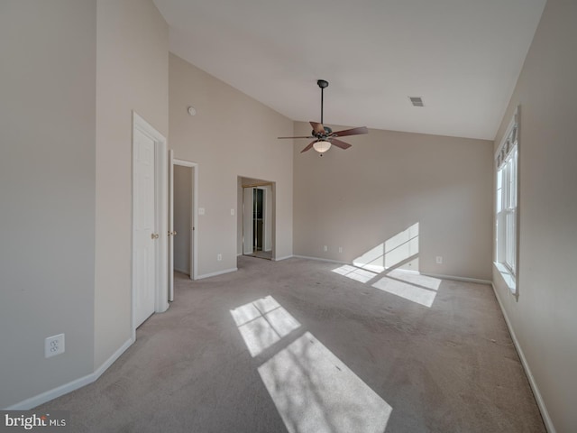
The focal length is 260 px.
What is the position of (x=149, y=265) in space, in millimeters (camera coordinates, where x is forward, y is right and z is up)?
(2879, -1552, -547)

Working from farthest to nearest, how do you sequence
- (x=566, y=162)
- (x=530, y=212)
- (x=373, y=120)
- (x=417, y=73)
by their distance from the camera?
1. (x=373, y=120)
2. (x=417, y=73)
3. (x=530, y=212)
4. (x=566, y=162)

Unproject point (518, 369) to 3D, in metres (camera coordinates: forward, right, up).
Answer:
(2.06, 1.84, -1.22)

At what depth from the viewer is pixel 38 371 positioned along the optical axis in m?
1.61

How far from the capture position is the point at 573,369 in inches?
47.2

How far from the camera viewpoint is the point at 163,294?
310cm

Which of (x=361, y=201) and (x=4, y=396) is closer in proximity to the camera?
(x=4, y=396)

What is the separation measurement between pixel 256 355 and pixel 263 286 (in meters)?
2.05

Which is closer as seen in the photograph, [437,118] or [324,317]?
[324,317]

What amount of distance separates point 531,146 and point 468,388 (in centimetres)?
189

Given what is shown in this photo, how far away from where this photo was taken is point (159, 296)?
3082 millimetres

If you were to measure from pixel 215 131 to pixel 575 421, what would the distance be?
16.7 feet

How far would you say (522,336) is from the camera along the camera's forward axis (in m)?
2.19

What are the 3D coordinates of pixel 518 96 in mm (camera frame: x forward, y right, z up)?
(2482, 2213, 1148)

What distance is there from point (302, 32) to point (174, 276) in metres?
4.22

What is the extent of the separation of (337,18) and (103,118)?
7.02ft

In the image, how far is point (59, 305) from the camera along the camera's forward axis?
1680mm

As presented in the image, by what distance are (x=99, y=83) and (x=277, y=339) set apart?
255cm

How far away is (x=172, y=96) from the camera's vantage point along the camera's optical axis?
4.02 m

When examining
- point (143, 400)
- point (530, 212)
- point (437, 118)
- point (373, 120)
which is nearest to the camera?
point (143, 400)

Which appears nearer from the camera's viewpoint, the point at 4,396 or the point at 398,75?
the point at 4,396

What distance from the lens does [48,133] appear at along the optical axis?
5.32ft

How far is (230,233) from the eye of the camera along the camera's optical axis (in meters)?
5.16
